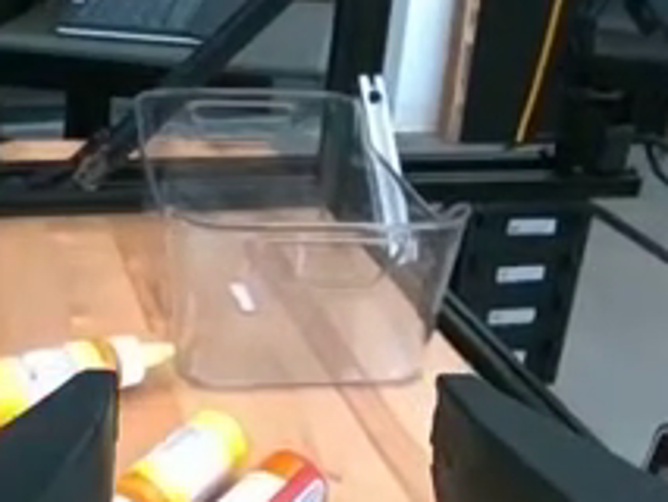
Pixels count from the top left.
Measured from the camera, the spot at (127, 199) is 79.5 cm away.
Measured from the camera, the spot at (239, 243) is 53.9 cm away.
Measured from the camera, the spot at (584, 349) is 262.9 cm away.
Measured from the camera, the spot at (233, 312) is 55.8 cm away.
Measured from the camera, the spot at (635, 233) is 329.8 cm away.
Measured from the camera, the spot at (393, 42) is 377.2 cm away.
